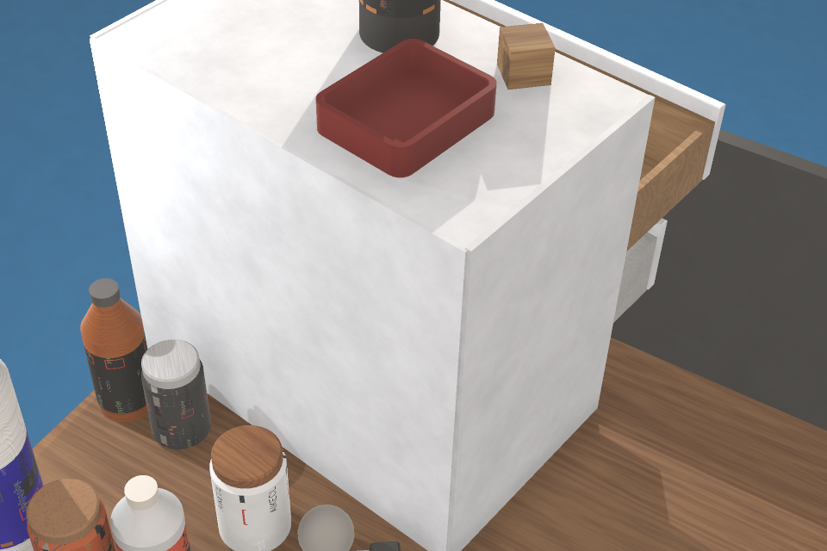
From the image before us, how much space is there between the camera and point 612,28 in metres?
3.69

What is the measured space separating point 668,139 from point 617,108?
10.62 inches

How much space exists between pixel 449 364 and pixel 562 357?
216 mm

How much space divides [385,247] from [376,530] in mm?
386

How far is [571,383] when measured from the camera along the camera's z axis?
4.341ft

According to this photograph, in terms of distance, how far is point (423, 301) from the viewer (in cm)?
105.9

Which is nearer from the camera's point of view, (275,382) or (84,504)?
(84,504)

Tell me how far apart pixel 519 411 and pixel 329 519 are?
216mm

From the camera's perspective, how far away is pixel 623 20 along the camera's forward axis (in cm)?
372.0

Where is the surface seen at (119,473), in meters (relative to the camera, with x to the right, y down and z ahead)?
(-0.314, 0.211, 1.357)

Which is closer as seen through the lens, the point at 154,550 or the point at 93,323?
the point at 154,550

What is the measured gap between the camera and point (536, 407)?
1.27 meters

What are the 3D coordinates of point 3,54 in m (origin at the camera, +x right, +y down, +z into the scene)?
(-1.140, -0.615, 3.535)

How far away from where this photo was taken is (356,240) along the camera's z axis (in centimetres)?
107.5

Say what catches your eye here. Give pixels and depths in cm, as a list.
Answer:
- cube (525, 56): 111.8 cm
- ball (326, 529): 124.6 cm

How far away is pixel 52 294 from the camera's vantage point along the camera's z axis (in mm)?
2865

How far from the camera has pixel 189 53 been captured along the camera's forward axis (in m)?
1.17

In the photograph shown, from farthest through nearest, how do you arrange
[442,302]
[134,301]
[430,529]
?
1. [134,301]
2. [430,529]
3. [442,302]
